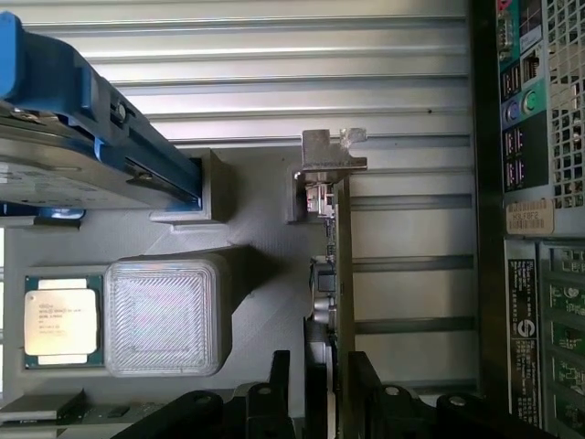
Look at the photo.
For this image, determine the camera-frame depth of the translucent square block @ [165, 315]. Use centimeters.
~8.3 centimeters

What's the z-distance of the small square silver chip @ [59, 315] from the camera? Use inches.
~8.1 inches

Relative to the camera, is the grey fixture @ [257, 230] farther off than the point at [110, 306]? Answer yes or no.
yes

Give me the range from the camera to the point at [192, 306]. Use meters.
~0.083 meters

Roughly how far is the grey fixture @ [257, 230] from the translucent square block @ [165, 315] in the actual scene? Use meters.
~0.144 meters

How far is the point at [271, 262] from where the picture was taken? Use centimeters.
~22.4 centimeters

